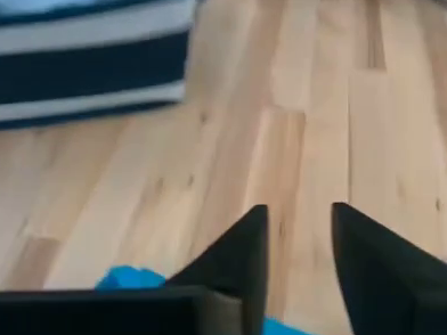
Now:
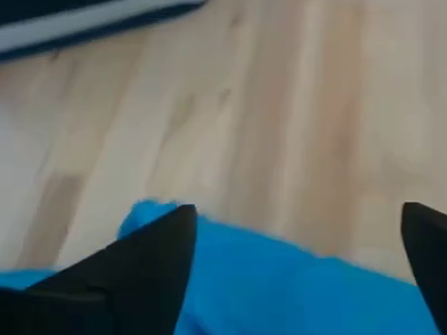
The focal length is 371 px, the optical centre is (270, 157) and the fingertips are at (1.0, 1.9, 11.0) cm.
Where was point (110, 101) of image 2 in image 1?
[88, 176]
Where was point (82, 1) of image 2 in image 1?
[77, 93]
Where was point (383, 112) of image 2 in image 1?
[315, 205]
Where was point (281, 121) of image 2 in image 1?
[234, 206]
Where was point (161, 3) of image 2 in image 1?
[142, 99]
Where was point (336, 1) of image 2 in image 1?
[284, 112]
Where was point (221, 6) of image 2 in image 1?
[193, 105]
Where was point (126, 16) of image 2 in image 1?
[109, 106]
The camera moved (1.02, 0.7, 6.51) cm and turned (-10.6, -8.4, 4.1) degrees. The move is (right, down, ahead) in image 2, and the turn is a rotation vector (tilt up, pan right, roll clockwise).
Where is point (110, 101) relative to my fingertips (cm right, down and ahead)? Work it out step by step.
Match in image 1: (88, 176)
Lens distortion: small
Without the rotation = (88, 176) rotated by (10.6, 8.4, -4.1) degrees = (150, 118)
Parallax in x = 150 - 110 = 40 px
Pixels from centre = 150 - 270 = -120 px
Depth = (focal length * move right - pixels from centre * move ahead) / parallax = (371 * 1.02 - (-120) * 6.51) / 40 = (378.42 - (-781.2)) / 40 = 1159.62 / 40 = 29.0 cm
Right of the camera = (x - centre x) * depth / focal length = (110 - 270) * 29.0 / 371 = -12.5 cm
Down from the camera = (y - centre y) * depth / focal length = (101 - 157) * 29.0 / 371 = -4.4 cm
From the fingertips = (right, down, depth) - fingertips = (-12.5, -4.4, 29.0) - (1.0, 1.9, 11.0) = (-13.5, -6.3, 18.0) cm
Between the fingers? no
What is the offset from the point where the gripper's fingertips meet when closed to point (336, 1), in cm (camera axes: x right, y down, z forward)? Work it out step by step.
Match in image 1: (284, 112)
Lens distortion: small
Without the rotation = (284, 112) rotated by (10.6, 8.4, -4.1) degrees = (335, 36)
Parallax in y = 36 - 1 = 35 px
Pixels from centre = 36 - 157 = -121 px
Depth = (focal length * move down - pixels from centre * move ahead) / parallax = (371 * 0.7 - (-121) * 6.51) / 35 = (259.7 - (-787.71)) / 35 = 1047.41 / 35 = 29.9 cm
Right of the camera = (x - centre x) * depth / focal length = (336 - 270) * 29.9 / 371 = 5.3 cm
Down from the camera = (y - centre y) * depth / focal length = (1 - 157) * 29.9 / 371 = -12.6 cm
From the fingertips = (right, down, depth) - fingertips = (5.3, -12.6, 29.9) - (1.0, 1.9, 11.0) = (4.3, -14.5, 18.9) cm
Between the fingers? no
